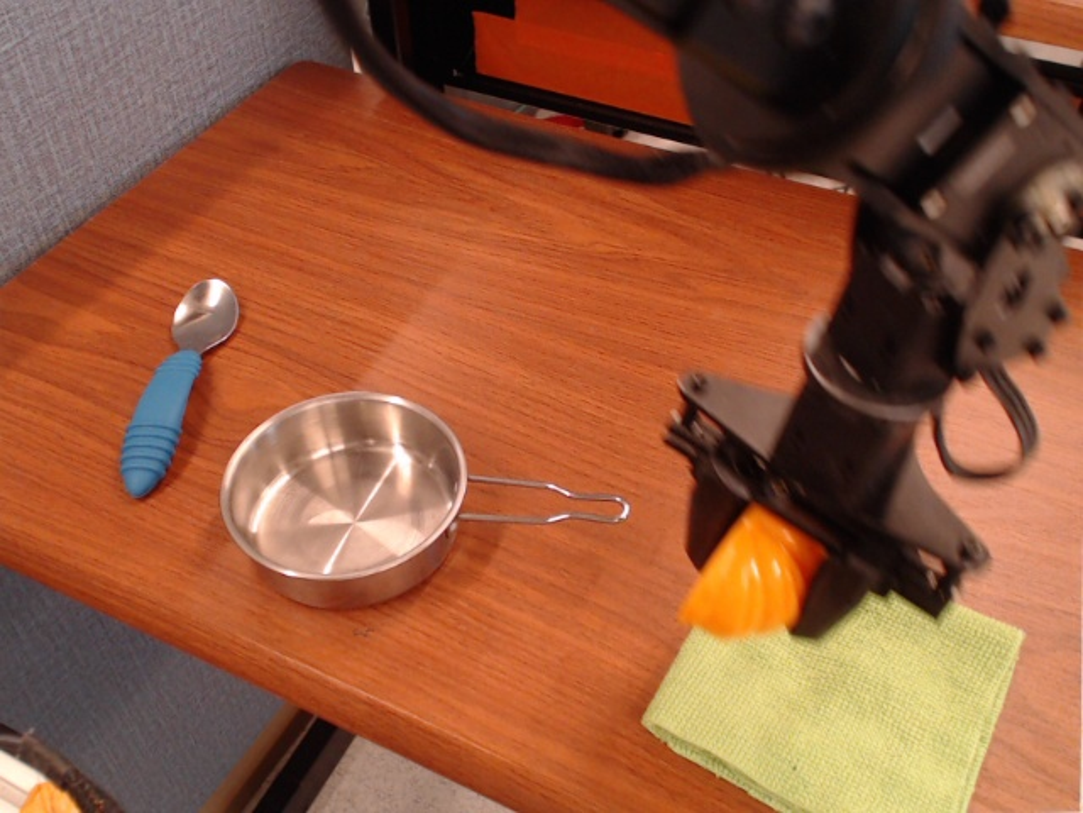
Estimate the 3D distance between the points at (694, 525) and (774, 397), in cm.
5.2
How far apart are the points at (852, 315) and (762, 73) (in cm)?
12.6
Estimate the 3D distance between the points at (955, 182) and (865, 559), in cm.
14.0
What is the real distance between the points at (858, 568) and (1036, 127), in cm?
14.8
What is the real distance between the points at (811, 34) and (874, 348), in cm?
12.5
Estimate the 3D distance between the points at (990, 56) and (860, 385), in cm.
9.9
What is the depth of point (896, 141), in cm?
18.7
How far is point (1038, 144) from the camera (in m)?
0.20
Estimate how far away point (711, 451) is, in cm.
32.4
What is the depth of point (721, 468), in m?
0.32
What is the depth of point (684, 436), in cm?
33.6
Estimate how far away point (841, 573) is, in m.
0.31
